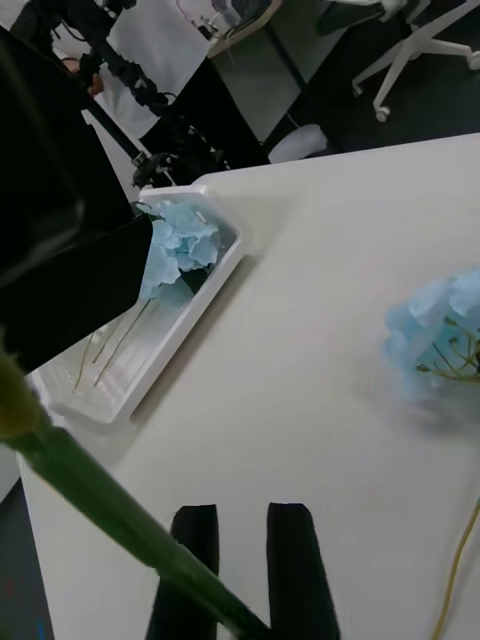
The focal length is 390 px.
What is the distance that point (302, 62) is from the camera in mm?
2539

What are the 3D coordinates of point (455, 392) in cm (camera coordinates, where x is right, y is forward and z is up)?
(16.9, 30.0, -5.5)

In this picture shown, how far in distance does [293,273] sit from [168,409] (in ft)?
0.798

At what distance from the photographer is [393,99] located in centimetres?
197.8

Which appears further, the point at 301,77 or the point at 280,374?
the point at 301,77

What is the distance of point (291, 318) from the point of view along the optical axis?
0.465 metres

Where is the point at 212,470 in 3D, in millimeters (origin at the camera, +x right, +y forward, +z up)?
(-24, 415, -158)

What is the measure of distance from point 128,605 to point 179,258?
15.96 inches

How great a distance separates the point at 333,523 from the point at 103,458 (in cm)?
36.7

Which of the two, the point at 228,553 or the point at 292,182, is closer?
the point at 228,553

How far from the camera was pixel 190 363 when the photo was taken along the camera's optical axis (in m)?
0.547

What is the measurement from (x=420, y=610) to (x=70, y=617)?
0.382 metres

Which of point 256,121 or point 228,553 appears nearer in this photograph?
point 228,553

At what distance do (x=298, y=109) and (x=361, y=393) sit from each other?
2.763 m

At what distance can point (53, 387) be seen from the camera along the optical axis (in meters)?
0.556

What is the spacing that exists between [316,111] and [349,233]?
236.8cm

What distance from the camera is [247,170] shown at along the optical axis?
2.586 ft

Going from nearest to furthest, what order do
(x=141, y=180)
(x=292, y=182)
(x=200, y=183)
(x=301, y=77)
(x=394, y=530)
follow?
(x=394, y=530), (x=292, y=182), (x=200, y=183), (x=141, y=180), (x=301, y=77)

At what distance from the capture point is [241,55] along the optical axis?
2311 mm

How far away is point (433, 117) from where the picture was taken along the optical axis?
170.2cm

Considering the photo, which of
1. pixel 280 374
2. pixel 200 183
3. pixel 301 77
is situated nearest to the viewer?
pixel 280 374

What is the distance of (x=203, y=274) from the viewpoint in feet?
1.969

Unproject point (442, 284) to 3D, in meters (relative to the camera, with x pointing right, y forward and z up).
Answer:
(0.139, 0.261, 0.025)
